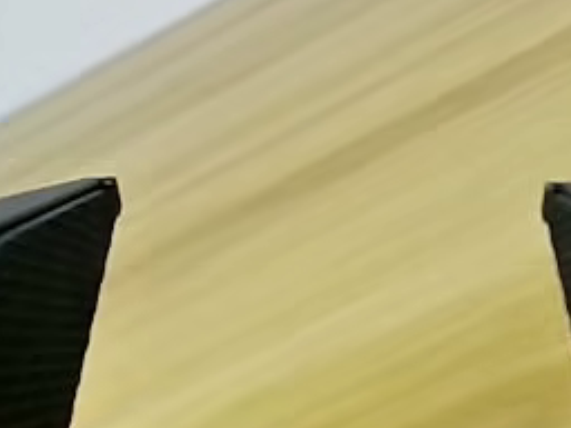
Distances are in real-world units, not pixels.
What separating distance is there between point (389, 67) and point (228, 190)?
0.405 feet

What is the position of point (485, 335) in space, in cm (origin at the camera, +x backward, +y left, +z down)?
(-22.4, -6.5, 3.9)

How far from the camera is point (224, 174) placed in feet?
1.31

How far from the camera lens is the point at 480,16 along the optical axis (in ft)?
1.29

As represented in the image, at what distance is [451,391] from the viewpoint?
21.5 cm

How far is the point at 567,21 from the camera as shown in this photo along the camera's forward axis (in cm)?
34.2

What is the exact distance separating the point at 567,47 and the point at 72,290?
0.30 metres

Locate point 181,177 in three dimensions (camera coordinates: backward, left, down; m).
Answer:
(-0.426, 0.065, -0.024)

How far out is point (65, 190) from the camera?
0.298 ft

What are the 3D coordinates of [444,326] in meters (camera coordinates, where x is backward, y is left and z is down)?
(-0.235, -0.055, 0.038)

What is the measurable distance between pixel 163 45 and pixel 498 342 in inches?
22.05

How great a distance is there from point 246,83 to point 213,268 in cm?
21.2

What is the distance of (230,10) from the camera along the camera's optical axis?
0.69 meters

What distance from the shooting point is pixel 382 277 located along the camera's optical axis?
268 mm

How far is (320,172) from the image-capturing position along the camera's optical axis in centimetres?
35.0

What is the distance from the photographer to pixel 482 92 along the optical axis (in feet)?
1.08

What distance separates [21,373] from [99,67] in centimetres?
73.8
